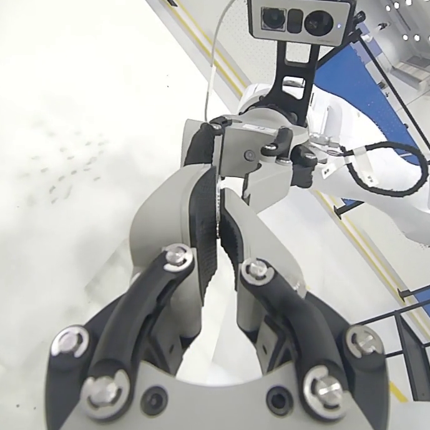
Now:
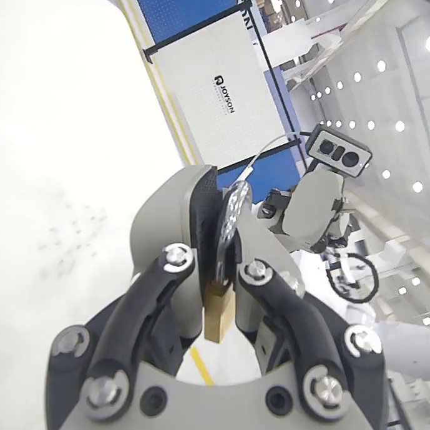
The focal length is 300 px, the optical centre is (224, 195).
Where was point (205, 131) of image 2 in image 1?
[251, 59]
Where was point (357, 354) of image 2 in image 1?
on the gripper
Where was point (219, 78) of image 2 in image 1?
out of view
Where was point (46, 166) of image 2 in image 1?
[13, 97]
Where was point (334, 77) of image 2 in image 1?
out of view
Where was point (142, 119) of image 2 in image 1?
[142, 41]
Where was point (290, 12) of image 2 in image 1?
out of view
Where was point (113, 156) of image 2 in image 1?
[106, 80]
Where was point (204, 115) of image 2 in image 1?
[245, 42]
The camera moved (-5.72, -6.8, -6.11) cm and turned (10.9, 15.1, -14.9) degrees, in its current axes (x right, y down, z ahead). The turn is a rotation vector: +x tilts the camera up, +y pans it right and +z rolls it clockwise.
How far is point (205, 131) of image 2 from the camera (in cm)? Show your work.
Same point in image 1: (251, 59)
Lens distortion: small
With the camera's turn undone = (251, 59) rotated by (-10.9, -15.1, 14.9) degrees = (198, 124)
Shift in x = 198 - 205 = -7 px, too small to triangulate
Estimated depth ~ 300.2 cm
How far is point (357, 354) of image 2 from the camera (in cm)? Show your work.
Same point in image 1: it moves with the camera, so can't triangulate
Estimated depth ~ 7.2 cm
